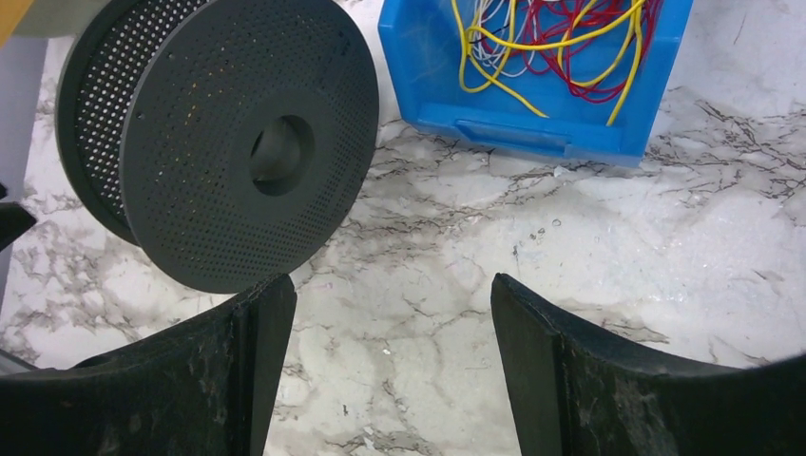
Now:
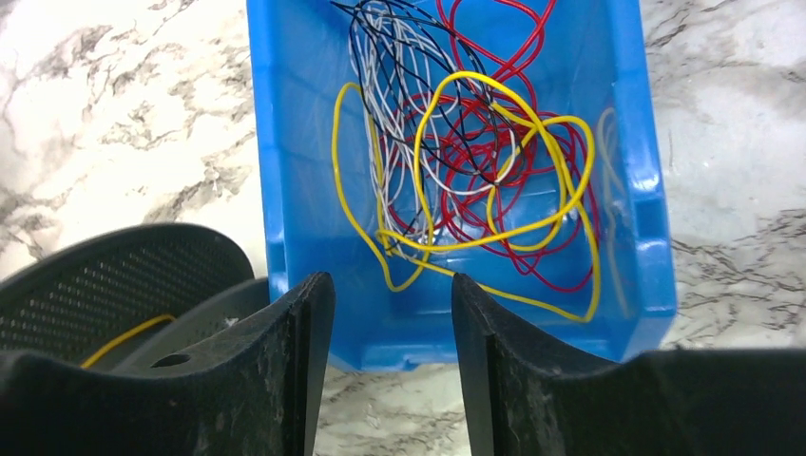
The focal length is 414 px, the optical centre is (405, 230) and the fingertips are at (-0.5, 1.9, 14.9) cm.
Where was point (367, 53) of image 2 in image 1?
out of view
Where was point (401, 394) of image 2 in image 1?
[434, 185]
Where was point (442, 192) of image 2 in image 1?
[531, 16]
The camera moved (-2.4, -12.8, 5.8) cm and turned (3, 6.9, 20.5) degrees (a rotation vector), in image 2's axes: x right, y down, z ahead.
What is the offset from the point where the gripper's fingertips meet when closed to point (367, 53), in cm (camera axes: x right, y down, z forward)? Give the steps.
In image 1: out of view, so can't triangulate
Depth by eye ≈ 25.3 cm
Right of the camera = (x - centre x) × depth / focal length = (367 - 405) × 25.3 / 414 = -2.3 cm
Down from the camera = (y - centre y) × depth / focal length = (53 - 230) × 25.3 / 414 = -10.8 cm
From the fingertips = (right, down, depth) - fingertips = (-2.3, -10.8, 25.3) - (-0.5, 1.9, 14.9) = (-1.8, -12.7, 10.4) cm
Would the fingertips close on that exact spot? no
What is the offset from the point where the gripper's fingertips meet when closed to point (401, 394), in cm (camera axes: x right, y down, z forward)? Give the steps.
In image 1: (434, 185)
Lens distortion: small
Corrected for the turn = (434, 185) rotated by (-3, -6.9, -20.5) degrees = (371, 208)
Shift in y = 208 - 394 = -186 px
Pixels from centre = 208 - 230 = -22 px
Depth = (focal length × move down - pixels from centre × move ahead) / shift = (414 × (-12.8) - (-22) × 5.8) / (-186) = (-5299.2 - (-127.6)) / (-186) = -5171.6 / (-186) = 27.8 cm
Right of the camera = (x - centre x) × depth / focal length = (401 - 405) × 27.8 / 414 = -0.3 cm
Down from the camera = (y - centre y) × depth / focal length = (394 - 230) × 27.8 / 414 = 11.0 cm
From the fingertips = (right, down, depth) - fingertips = (-0.3, 11.0, 27.8) - (-0.5, 1.9, 14.9) = (0.2, 9.1, 12.9) cm
Would the fingertips close on that exact spot? no
